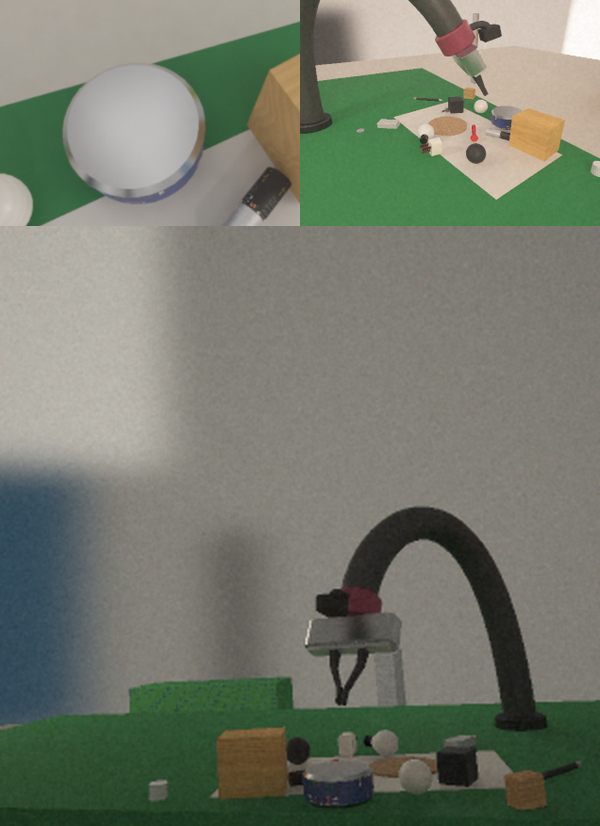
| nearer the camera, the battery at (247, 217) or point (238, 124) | The battery at (247, 217) |
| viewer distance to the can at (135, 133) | 20.0 centimetres |
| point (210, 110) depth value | 23.8 centimetres |
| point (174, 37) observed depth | 100.9 centimetres |
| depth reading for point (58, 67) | 101.3 centimetres |
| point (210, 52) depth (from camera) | 25.6 centimetres |
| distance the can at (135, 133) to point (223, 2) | 93.2 centimetres |
